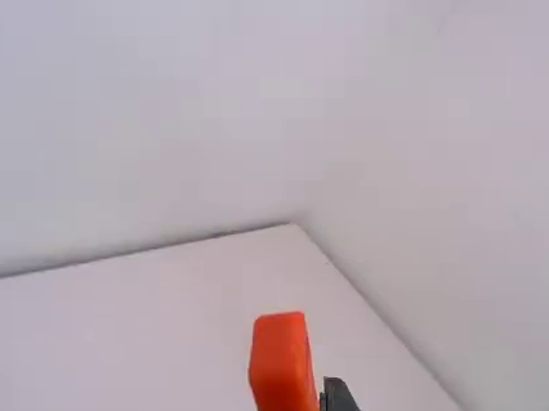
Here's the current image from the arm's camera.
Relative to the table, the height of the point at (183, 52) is 304 millimeters.
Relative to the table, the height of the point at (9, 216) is 82 millimeters.
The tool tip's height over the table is 421 millimeters.
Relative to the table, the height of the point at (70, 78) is 254 millimeters.
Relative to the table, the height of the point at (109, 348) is 0 millimeters.
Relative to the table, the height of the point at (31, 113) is 213 millimeters.
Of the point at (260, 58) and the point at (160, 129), the point at (260, 58) is higher.
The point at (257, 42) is 339 millimeters above the table.
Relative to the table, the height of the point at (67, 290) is 0 millimeters.
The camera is 486 millimeters above the table.
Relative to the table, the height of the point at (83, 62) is 273 millimeters.
